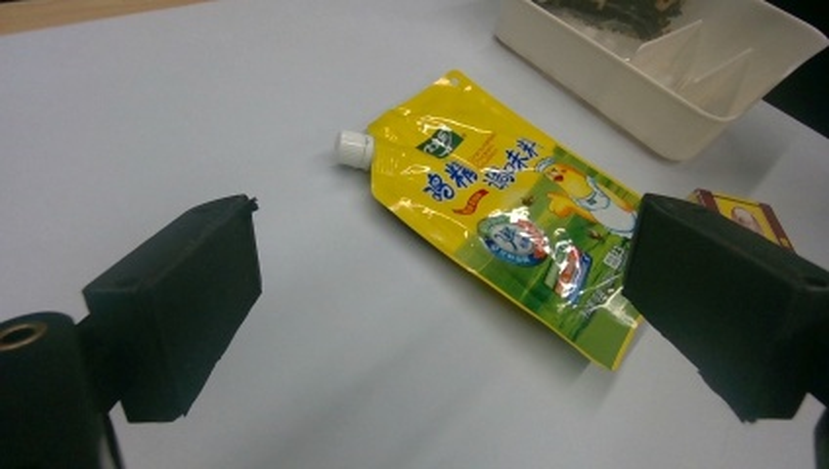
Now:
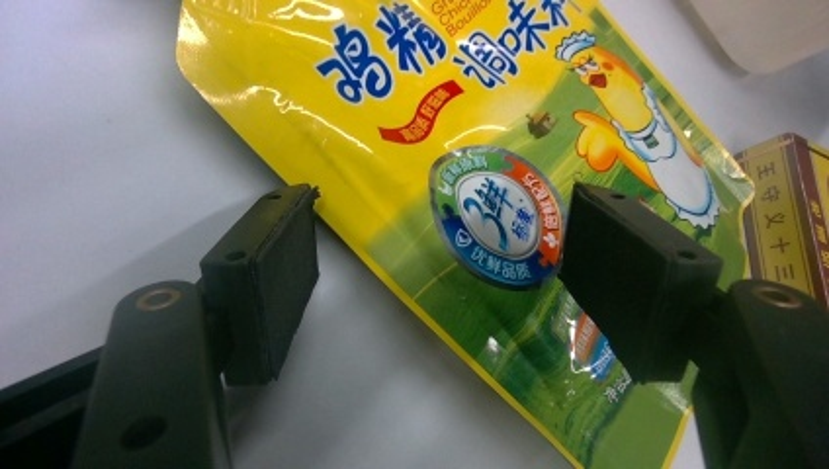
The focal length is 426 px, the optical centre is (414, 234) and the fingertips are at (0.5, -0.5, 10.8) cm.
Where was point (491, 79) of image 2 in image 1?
[502, 185]
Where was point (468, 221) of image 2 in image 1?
[497, 242]
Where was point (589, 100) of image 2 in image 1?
[554, 187]
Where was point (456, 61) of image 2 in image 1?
[483, 181]
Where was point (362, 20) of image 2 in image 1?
[438, 169]
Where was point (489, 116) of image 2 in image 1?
[502, 200]
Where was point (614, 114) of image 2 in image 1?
[569, 192]
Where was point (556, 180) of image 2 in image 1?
[539, 223]
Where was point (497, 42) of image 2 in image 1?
[503, 169]
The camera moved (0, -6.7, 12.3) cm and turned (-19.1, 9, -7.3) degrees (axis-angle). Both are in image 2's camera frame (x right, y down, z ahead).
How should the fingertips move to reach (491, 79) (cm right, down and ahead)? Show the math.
Same point in image 1: (502, 185)
Lens distortion: small
Without the rotation = (502, 185) rotated by (19.1, -9, 7.3) degrees = (454, 41)
Disparity in y = 41 - 79 = -38 px
Pixels from centre = 41 - 234 = -193 px
Depth = (focal length * move down - pixels from centre * move ahead) / disparity = (426 * (-6.7) - (-193) * 12.3) / (-38) = (-2854.2 - (-2373.9)) / (-38) = -480.3 / (-38) = 12.6 cm
Right of the camera = (x - centre x) * depth / focal length = (491 - 414) * 12.6 / 426 = 2.3 cm
Down from the camera = (y - centre y) * depth / focal length = (79 - 234) * 12.6 / 426 = -4.6 cm
From the fingertips = (right, down, depth) - fingertips = (2.3, -4.6, 12.6) - (0.5, -0.5, 10.8) = (1.8, -4.1, 1.8) cm
Would closing now pinch that exact spot? no
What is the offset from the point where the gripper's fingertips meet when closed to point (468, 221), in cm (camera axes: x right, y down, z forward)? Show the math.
Same point in image 1: (497, 242)
Lens distortion: small
Without the rotation = (497, 242) rotated by (19.1, -9, 7.3) degrees = (438, 103)
Disparity in y = 103 - 221 = -118 px
Pixels from centre = 103 - 234 = -131 px
Depth = (focal length * move down - pixels from centre * move ahead) / disparity = (426 * (-6.7) - (-131) * 12.3) / (-118) = (-2854.2 - (-1611.3)) / (-118) = -1242.9 / (-118) = 10.5 cm
Right of the camera = (x - centre x) * depth / focal length = (468 - 414) * 10.5 / 426 = 1.3 cm
Down from the camera = (y - centre y) * depth / focal length = (221 - 234) * 10.5 / 426 = -0.3 cm
From the fingertips = (right, down, depth) - fingertips = (1.3, -0.3, 10.5) - (0.5, -0.5, 10.8) = (0.8, 0.2, -0.3) cm
Would closing now pinch that exact spot? yes
